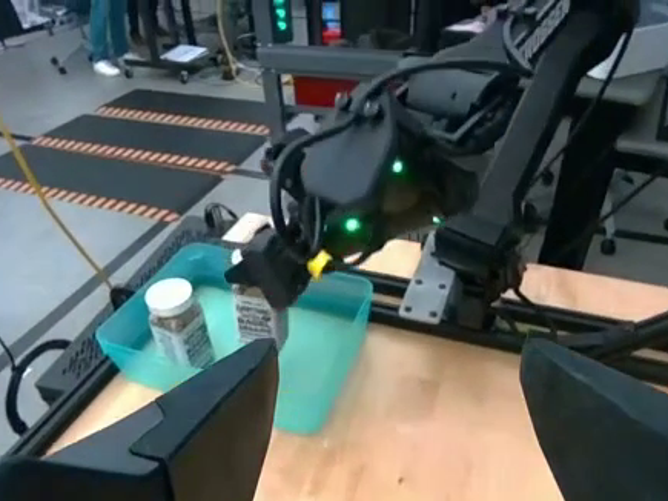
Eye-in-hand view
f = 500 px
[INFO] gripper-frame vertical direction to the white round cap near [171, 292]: down
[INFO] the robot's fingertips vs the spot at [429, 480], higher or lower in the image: higher
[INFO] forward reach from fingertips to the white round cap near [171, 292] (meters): 0.366
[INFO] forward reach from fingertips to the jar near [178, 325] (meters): 0.355
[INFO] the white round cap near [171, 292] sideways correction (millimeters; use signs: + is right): -191
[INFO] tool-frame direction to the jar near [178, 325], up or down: down
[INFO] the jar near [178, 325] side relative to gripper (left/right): left
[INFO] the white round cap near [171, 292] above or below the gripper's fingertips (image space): above
